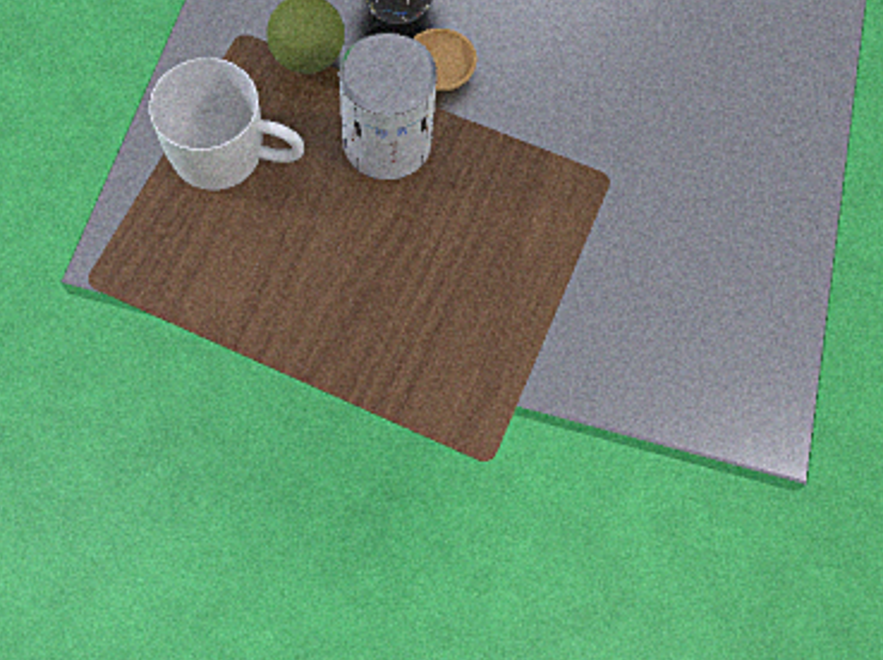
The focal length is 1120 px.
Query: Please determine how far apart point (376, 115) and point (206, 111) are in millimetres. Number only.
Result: 186
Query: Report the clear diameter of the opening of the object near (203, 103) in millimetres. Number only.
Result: 82
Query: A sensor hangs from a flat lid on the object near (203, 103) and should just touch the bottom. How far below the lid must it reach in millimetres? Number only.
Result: 71
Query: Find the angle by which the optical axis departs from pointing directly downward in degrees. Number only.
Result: 21
